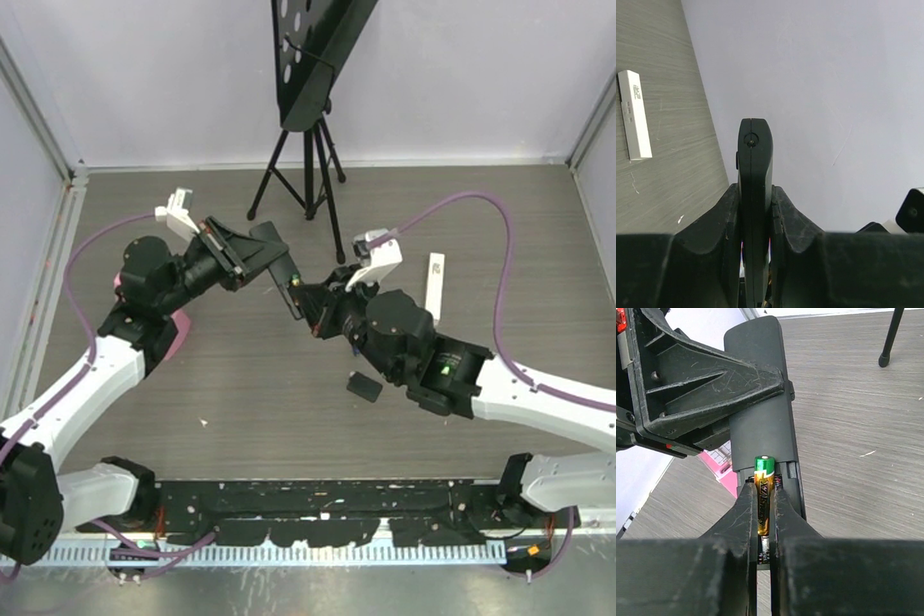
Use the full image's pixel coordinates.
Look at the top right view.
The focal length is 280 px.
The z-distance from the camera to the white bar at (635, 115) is 46 cm.
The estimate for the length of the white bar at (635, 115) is 15 cm.
